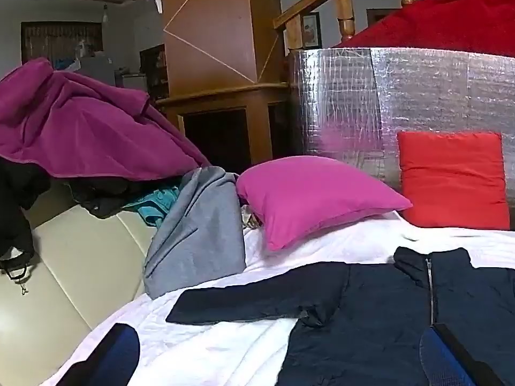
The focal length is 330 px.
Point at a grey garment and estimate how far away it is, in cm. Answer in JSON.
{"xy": [196, 247], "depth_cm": 82.1}
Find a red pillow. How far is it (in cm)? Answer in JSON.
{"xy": [452, 176], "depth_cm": 101.1}
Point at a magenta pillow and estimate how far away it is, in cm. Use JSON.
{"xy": [300, 196], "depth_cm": 79.8}
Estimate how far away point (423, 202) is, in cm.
101.0
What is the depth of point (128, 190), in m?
0.780
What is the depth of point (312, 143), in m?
1.287
